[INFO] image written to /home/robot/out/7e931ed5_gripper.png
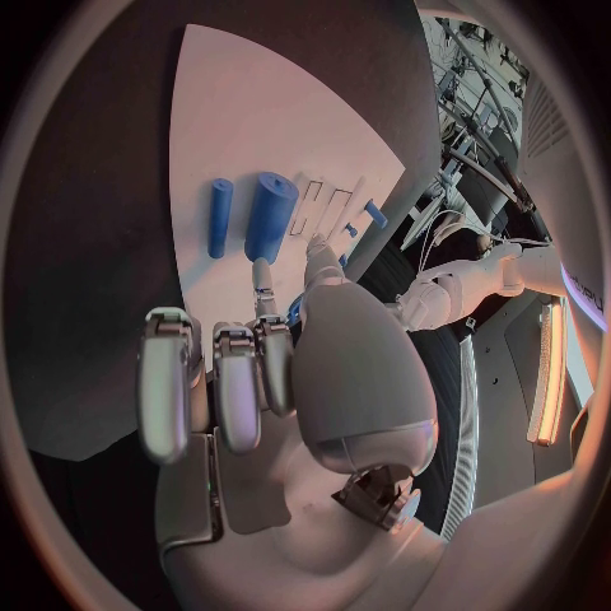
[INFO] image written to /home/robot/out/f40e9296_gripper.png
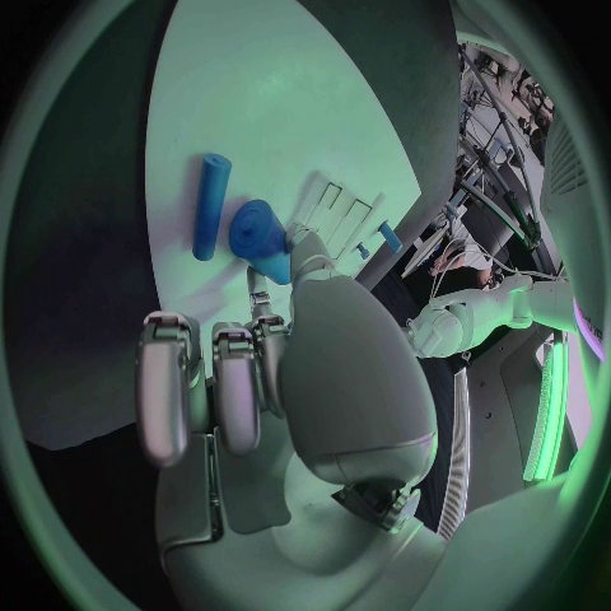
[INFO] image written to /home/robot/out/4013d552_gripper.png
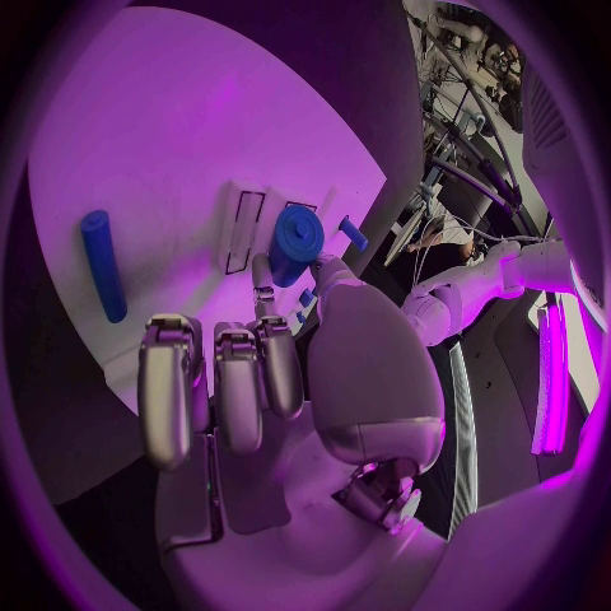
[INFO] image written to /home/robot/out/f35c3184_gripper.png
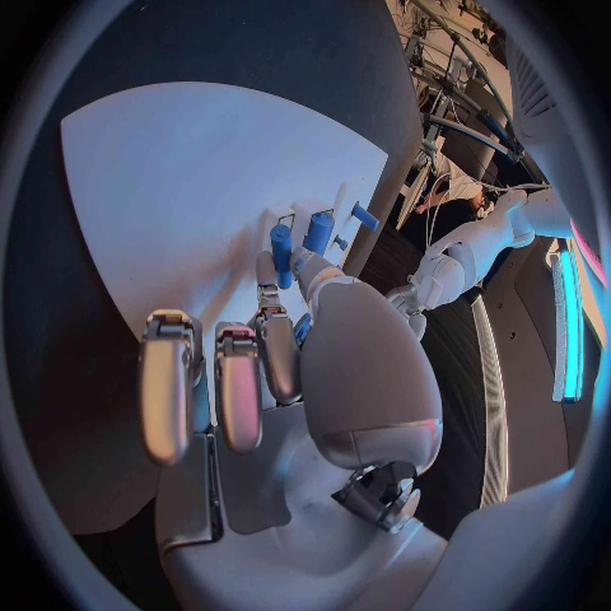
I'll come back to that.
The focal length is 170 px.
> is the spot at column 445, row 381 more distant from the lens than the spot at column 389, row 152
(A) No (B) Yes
B
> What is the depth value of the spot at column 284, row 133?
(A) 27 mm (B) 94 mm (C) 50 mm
B
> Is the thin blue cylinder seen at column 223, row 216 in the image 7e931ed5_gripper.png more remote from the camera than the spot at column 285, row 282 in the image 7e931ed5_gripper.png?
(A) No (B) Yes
A
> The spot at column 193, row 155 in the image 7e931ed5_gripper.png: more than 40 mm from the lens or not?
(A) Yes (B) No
A
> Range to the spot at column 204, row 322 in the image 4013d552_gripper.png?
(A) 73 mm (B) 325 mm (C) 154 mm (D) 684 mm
C
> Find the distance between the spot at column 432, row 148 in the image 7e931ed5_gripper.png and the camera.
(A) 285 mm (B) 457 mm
A
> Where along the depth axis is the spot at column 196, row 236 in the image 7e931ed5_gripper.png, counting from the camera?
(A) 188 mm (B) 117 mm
B
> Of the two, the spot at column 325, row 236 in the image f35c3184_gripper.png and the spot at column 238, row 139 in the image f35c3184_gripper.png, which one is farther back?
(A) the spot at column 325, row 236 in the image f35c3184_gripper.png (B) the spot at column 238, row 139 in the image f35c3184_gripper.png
A
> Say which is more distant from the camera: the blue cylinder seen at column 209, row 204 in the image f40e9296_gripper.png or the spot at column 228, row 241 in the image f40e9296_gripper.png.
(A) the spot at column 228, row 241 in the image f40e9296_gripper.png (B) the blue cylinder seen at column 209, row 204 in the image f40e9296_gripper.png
A
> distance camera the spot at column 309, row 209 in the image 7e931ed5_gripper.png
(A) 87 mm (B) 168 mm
B
